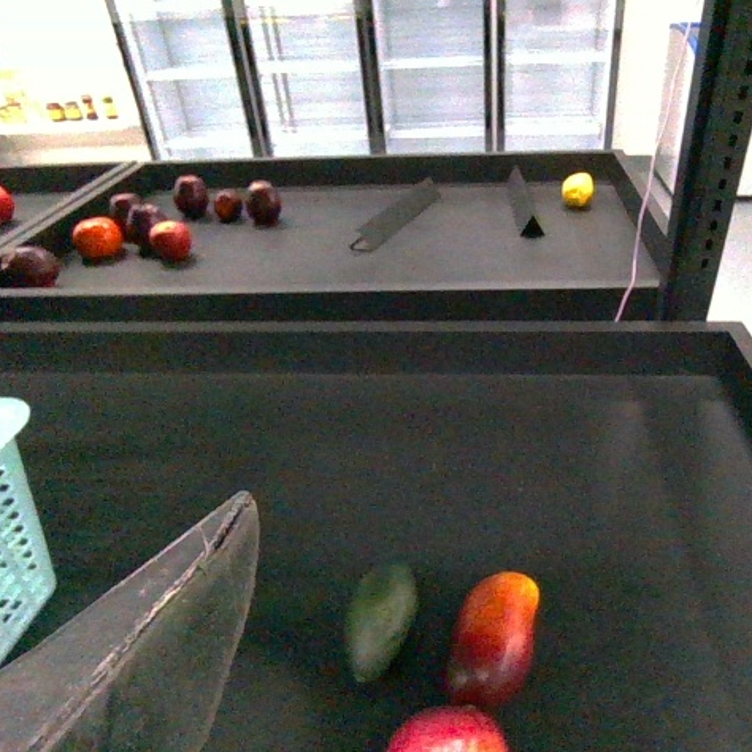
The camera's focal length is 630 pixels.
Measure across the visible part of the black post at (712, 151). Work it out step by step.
Physical size ≈ 7.0 cm
Opposite edges: (682, 144), (742, 159)
Size in pixels = √((742 - 682)² + (159 - 144)²) = 62 px
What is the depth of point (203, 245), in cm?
126.8
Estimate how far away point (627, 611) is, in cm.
54.0
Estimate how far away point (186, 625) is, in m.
0.08
